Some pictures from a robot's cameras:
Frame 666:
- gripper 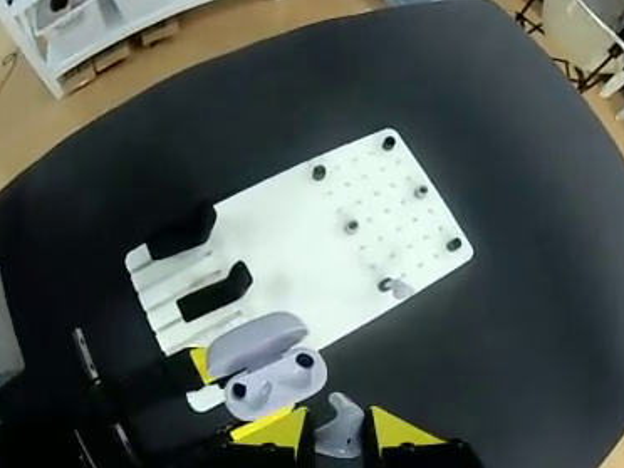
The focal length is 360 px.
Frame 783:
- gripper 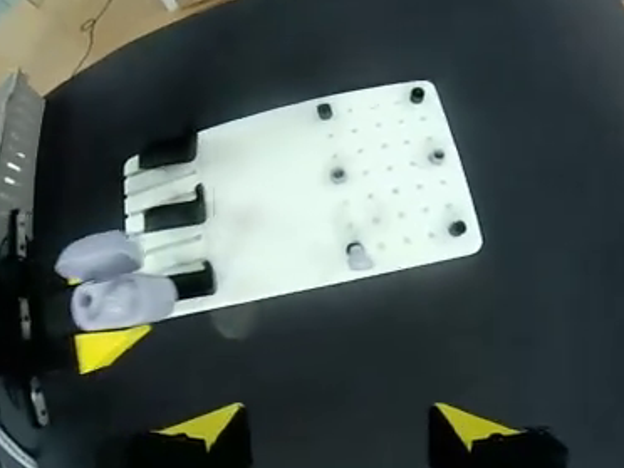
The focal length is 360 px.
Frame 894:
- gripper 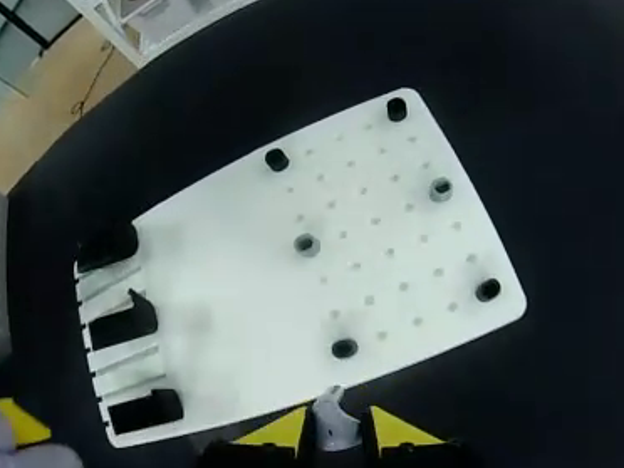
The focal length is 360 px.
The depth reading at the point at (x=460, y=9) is 232 millimetres.
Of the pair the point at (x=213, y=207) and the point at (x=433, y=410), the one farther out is the point at (x=213, y=207).
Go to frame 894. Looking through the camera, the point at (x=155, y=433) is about 197 millimetres away.
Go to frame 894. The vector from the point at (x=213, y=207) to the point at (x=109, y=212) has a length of 114 millimetres.
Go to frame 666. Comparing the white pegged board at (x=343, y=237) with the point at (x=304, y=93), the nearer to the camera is the white pegged board at (x=343, y=237).
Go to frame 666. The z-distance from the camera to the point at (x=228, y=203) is 319 millimetres.
